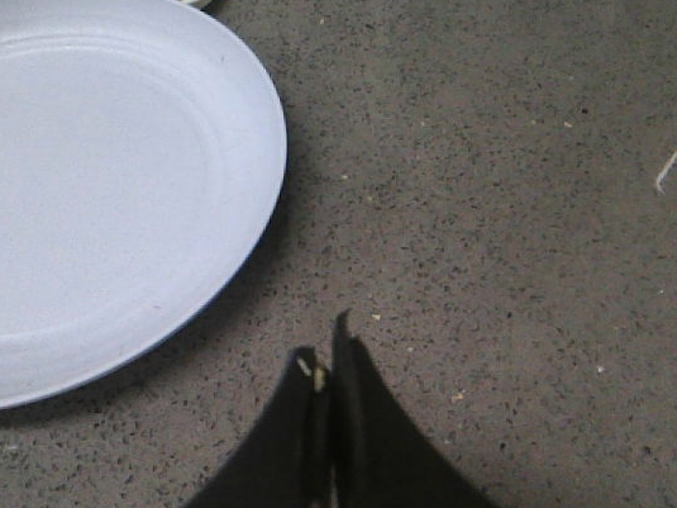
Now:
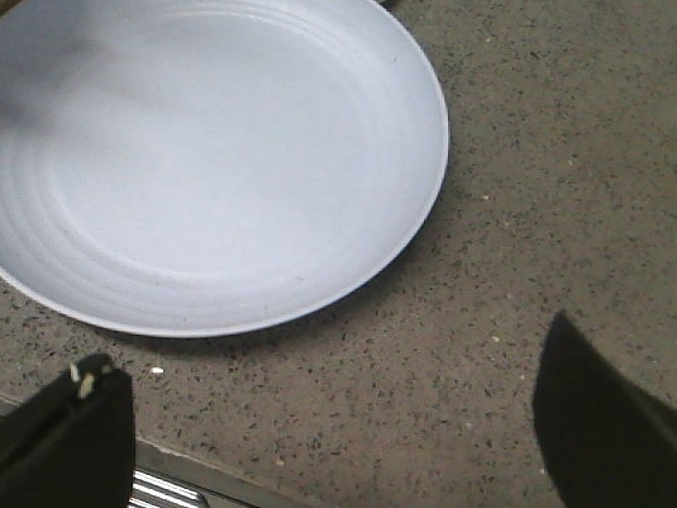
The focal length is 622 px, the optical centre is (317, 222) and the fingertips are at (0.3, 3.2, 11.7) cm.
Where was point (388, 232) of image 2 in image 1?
[243, 236]
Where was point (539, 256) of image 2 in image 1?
[407, 222]
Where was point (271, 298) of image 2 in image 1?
[127, 336]
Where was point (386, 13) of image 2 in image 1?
[205, 16]
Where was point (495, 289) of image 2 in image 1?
[368, 266]
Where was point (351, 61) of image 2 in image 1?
[181, 71]
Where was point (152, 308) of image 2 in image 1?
out of view
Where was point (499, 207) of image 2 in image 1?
[359, 183]
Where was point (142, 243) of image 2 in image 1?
out of view
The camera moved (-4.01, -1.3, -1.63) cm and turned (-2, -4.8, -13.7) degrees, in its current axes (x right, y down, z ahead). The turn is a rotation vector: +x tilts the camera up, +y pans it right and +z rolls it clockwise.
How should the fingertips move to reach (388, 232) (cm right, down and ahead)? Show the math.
In image 1: (243, 236)
Lens distortion: small
Without the rotation = (243, 236) rotated by (2, 4.8, 13.7) degrees = (296, 203)
Shift in x = 296 - 388 = -92 px
Pixels from centre = 296 - 317 = -21 px
Depth = (focal length · move right - pixels from centre · move ahead) / shift = (622 · (-4.01) - (-21) · (-1.63)) / (-92) = (-2494.22 - 34.23) / (-92) = -2528.45 / (-92) = 27.5 cm
Right of the camera = (x - centre x) · depth / focal length = (388 - 317) · 27.5 / 622 = 3.1 cm
Down from the camera = (y - centre y) · depth / focal length = (232 - 222) · 27.5 / 622 = 0.4 cm
From the fingertips = (right, down, depth) - fingertips = (3.1, 0.4, 27.5) - (0.3, 3.2, 11.7) = (2.8, -2.8, 15.8) cm
Between the fingers? no
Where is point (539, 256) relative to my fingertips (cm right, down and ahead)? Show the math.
In image 1: (407, 222)
Lens distortion: small
Without the rotation = (407, 222) rotated by (2, 4.8, 13.7) degrees = (460, 228)
Shift in x = 460 - 539 = -79 px
Pixels from centre = 460 - 317 = 143 px
Depth = (focal length · move right - pixels from centre · move ahead) / shift = (622 · (-4.01) - 143 · (-1.63)) / (-79) = (-2494.22 - (-233.09)) / (-79) = -2261.13 / (-79) = 28.6 cm
Right of the camera = (x - centre x) · depth / focal length = (539 - 317) · 28.6 / 622 = 10.2 cm
Down from the camera = (y - centre y) · depth / focal length = (256 - 222) · 28.6 / 622 = 1.6 cm
From the fingertips = (right, down, depth) - fingertips = (10.2, 1.6, 28.6) - (0.3, 3.2, 11.7) = (9.9, -1.6, 16.9) cm
Between the fingers? no
